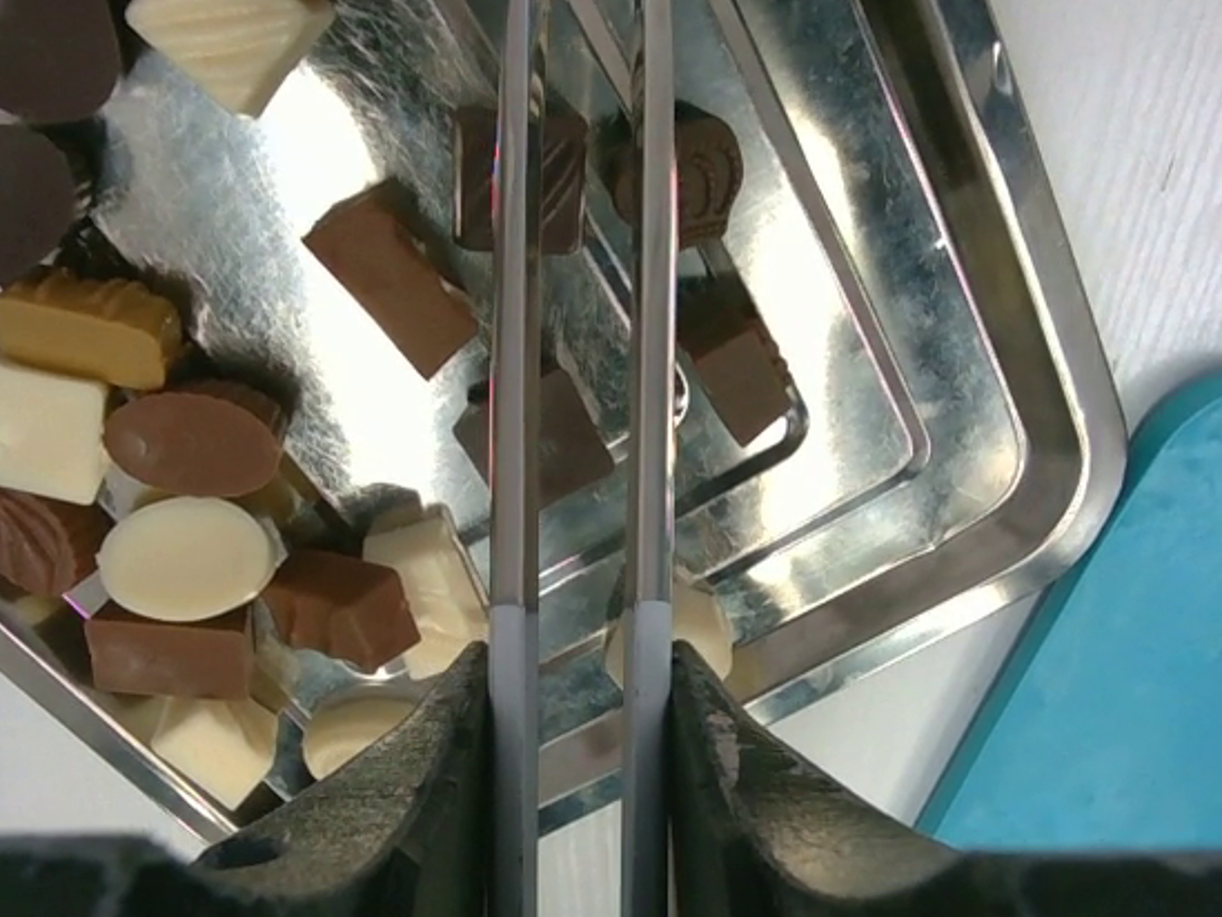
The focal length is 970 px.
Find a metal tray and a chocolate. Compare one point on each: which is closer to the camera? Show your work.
Metal tray: at (909, 506), depth ≈ 24.2 cm
Chocolate: at (359, 241), depth ≈ 18.0 cm
Depths: 18.0 < 24.2
Answer: chocolate
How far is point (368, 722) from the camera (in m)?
0.25
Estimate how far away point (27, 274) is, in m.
0.18
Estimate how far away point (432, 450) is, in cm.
22.5
